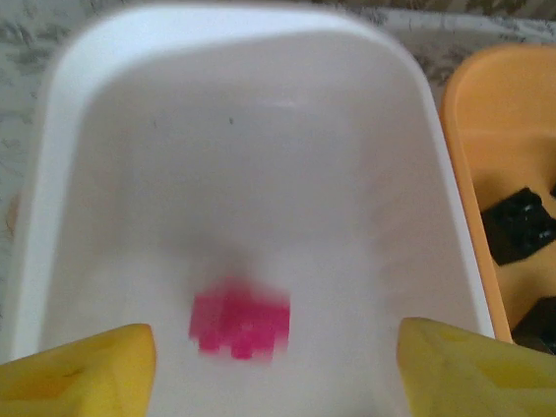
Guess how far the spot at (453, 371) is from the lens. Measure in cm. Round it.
7 cm
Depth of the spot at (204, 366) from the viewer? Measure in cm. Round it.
18 cm
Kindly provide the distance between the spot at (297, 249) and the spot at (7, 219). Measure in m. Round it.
0.15 m
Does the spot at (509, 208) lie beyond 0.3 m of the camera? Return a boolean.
false
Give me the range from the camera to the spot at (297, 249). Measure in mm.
203 mm
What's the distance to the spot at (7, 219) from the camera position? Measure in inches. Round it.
7 in
